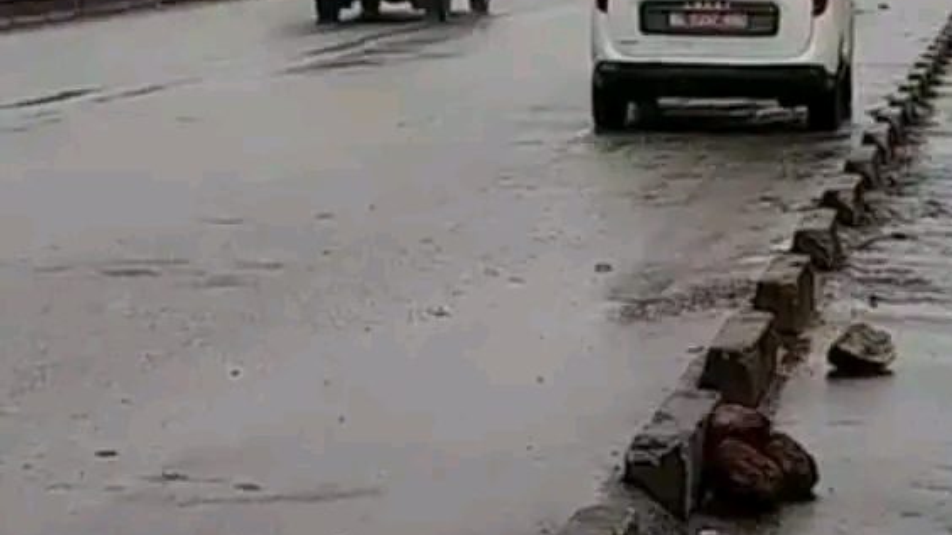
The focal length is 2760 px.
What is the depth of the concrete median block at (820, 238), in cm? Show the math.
Edge pixels: (823, 207), (823, 269)
Actual size ~ 28.1 cm
Size in pixels = 269 - 207 = 62 px
Depth = focal length * actual size / size in pixels = 2760 * 28.1 / 62 = 1250.9 cm
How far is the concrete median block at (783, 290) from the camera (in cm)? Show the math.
Edge pixels: (785, 254), (785, 336)
Actual size ~ 31.9 cm
Size in pixels = 336 - 254 = 82 px
Depth = focal length * actual size / size in pixels = 2760 * 31.9 / 82 = 1073.7 cm
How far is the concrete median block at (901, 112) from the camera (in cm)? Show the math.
Edge pixels: (903, 90), (903, 129)
Actual size ~ 29.9 cm
Size in pixels = 129 - 90 = 39 px
Depth = focal length * actual size / size in pixels = 2760 * 29.9 / 39 = 2116.0 cm
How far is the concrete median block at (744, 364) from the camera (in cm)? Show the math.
Edge pixels: (749, 310), (748, 407)
Actual size ~ 31.8 cm
Size in pixels = sqrt((749 - 748)**2 + (407 - 310)**2) = 97 px
Depth = focal length * actual size / size in pixels = 2760 * 31.8 / 97 = 904.8 cm
